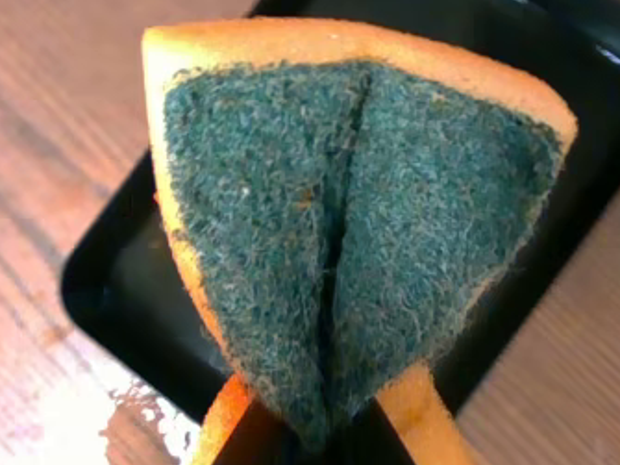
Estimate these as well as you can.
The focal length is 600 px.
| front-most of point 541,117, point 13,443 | point 541,117 |
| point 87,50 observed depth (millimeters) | 331 |
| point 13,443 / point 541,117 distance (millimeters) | 342 |
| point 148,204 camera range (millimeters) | 315 |
